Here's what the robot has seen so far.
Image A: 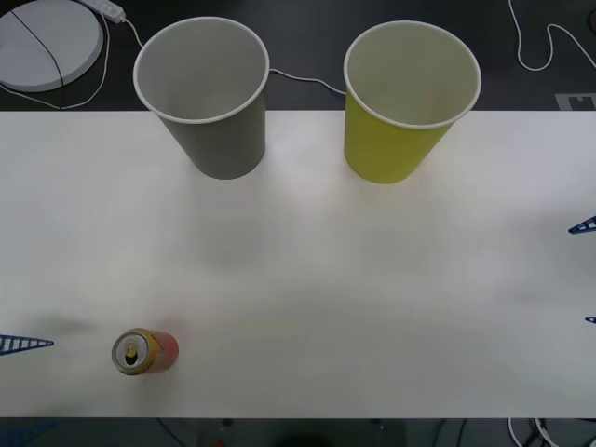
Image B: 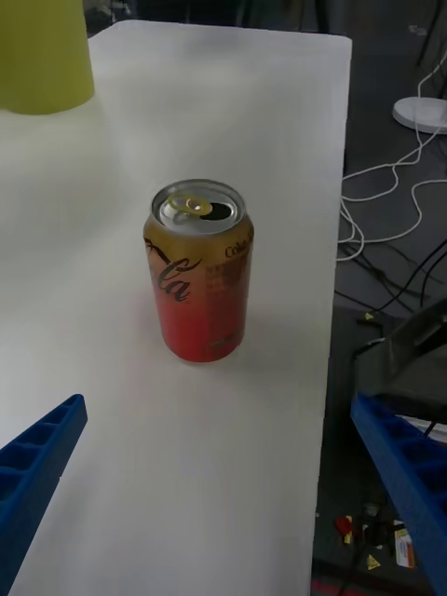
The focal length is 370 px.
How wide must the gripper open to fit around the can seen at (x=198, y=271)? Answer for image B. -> 6.2 centimeters
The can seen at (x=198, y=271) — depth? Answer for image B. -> 20.2 centimeters
